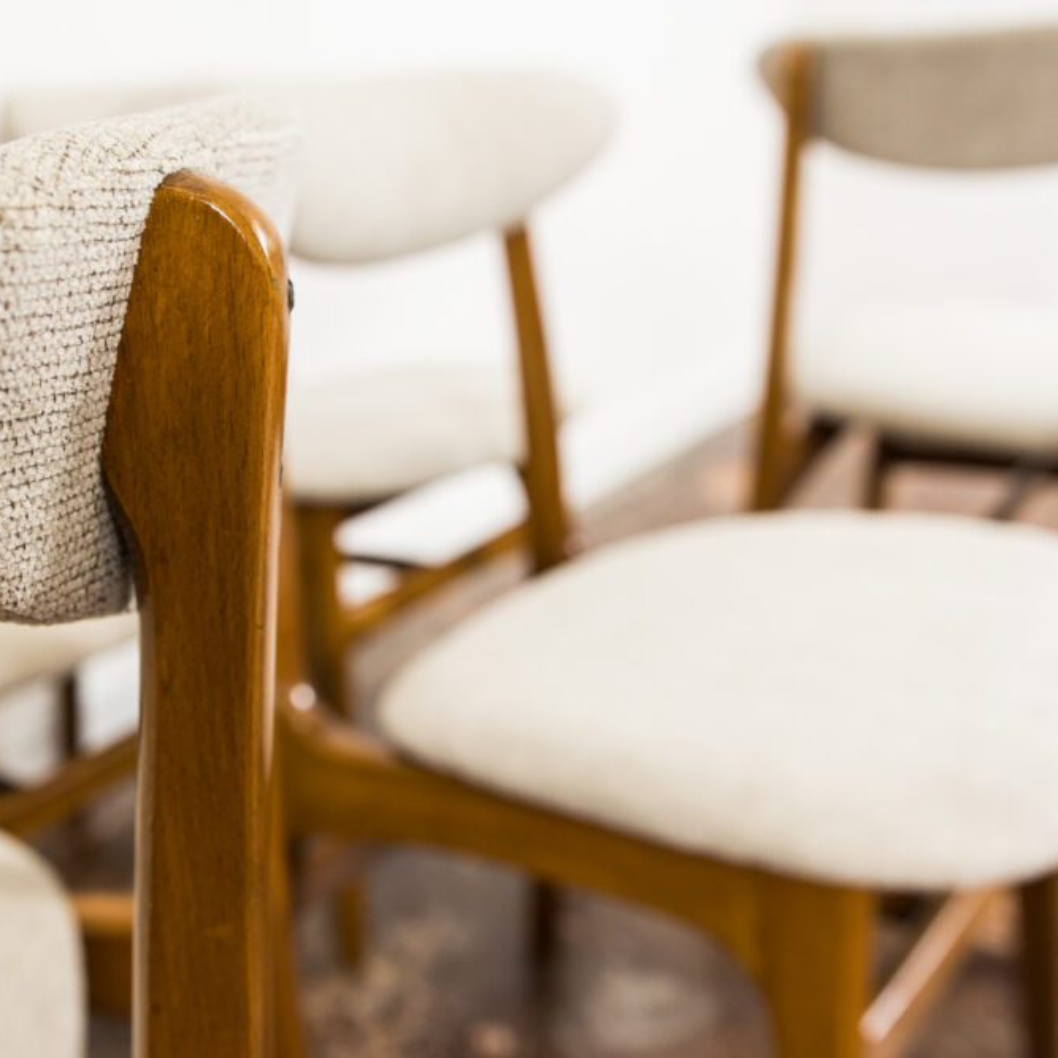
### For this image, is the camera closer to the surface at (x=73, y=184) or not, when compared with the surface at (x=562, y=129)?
yes

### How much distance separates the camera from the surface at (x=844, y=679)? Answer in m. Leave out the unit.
1.34

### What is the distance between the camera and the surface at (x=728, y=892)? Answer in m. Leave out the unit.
1.29

